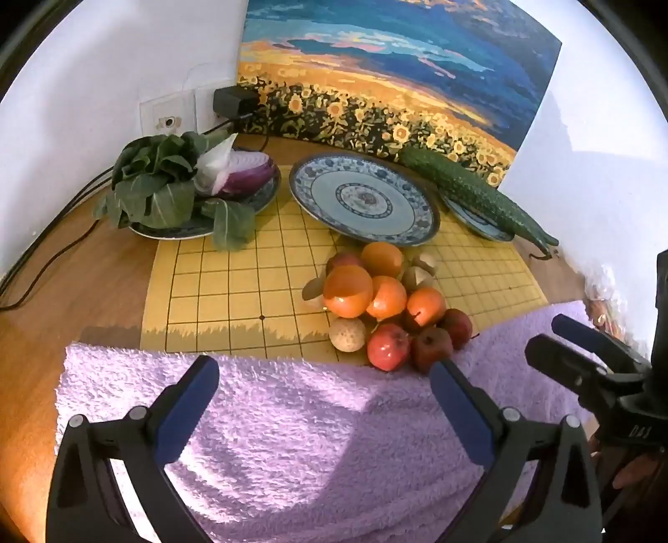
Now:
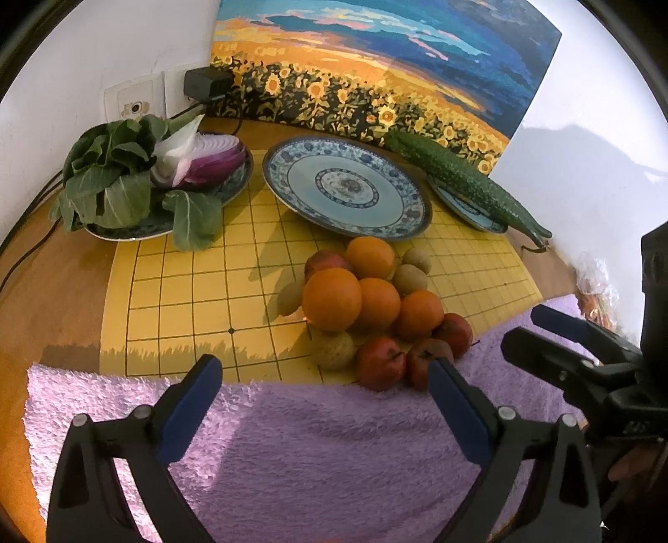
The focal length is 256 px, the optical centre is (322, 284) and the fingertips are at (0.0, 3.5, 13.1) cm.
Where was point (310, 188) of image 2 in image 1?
[331, 200]
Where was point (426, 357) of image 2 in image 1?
[429, 343]
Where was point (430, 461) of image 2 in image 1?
[433, 439]
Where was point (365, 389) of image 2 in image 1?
[375, 369]
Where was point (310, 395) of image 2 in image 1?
[327, 371]
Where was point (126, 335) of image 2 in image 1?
[167, 318]
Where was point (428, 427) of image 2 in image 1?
[431, 407]
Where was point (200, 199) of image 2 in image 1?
[236, 207]
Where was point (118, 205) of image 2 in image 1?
[165, 208]
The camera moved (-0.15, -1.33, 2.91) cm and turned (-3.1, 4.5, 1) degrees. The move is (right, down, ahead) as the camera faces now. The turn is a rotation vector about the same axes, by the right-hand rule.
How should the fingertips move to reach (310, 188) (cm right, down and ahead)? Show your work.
In image 1: (331, 200)
Lens distortion: small
Corrected for the turn = (331, 200) rotated by (3.1, -4.5, -1) degrees = (309, 184)
Parallax in y = 184 - 188 = -4 px, too small to triangulate
Depth ≈ 23.4 cm
Right of the camera ≈ -1.1 cm
Down from the camera ≈ -9.3 cm
From the fingertips = (right, down, depth) - fingertips = (-1.1, -9.3, 23.4) - (0.0, 3.5, 13.1) = (-1.1, -12.8, 10.3) cm
Between the fingers? no
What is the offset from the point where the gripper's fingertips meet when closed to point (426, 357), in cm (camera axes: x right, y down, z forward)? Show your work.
In image 1: (429, 343)
Lens distortion: small
Corrected for the turn = (429, 343) rotated by (3.1, -4.5, -1) degrees = (406, 325)
Parallax in y = 325 - 357 = -32 px
Pixels from centre = 325 - 284 = 41 px
Depth = (focal length * move down - pixels from centre * move ahead) / parallax = (256 * (-1.33) - 41 * 2.91) / (-32) = (-340.48 - 119.31) / (-32) = -459.79 / (-32) = 14.4 cm
Right of the camera ≈ 6.4 cm
Down from the camera ≈ 4.4 cm
From the fingertips = (right, down, depth) - fingertips = (6.4, 4.4, 14.4) - (0.0, 3.5, 13.1) = (6.4, 0.9, 1.3) cm
Between the fingers? no
